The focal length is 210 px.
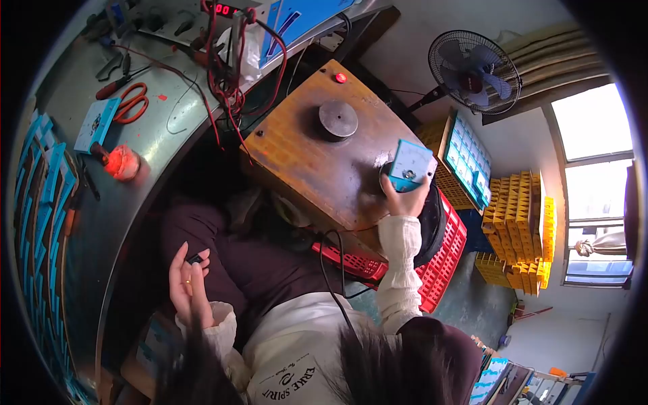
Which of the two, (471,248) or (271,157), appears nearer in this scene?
(271,157)

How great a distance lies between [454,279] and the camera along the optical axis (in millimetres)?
1466

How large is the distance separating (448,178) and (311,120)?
42.14 inches

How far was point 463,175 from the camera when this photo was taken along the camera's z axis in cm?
96.1

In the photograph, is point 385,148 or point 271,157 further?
point 385,148

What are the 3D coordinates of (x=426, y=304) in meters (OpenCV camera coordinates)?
(0.368, 0.328, 0.619)

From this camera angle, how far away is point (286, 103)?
1.340 feet

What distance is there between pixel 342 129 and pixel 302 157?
103 mm

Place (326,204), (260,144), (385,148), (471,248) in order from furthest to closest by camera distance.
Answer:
(471,248), (385,148), (326,204), (260,144)

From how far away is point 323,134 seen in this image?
0.441 meters

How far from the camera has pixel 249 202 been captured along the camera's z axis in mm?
772

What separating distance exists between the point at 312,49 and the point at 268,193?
763mm

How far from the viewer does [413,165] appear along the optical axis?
0.426 meters

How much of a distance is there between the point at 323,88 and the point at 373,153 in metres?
0.204

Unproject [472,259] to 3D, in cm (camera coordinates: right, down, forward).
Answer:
(139.5, 44.3, 153.4)

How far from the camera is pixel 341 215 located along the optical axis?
44.4cm

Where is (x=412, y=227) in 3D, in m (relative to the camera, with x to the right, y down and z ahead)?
(0.188, 0.031, 0.408)

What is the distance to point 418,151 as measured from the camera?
414mm

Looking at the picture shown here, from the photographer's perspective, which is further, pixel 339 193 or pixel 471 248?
pixel 471 248

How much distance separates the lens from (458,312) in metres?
1.492

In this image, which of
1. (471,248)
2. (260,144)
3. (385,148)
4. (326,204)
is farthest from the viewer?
(471,248)

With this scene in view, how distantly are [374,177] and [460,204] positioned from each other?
3.727 feet

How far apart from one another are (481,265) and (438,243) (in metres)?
1.547
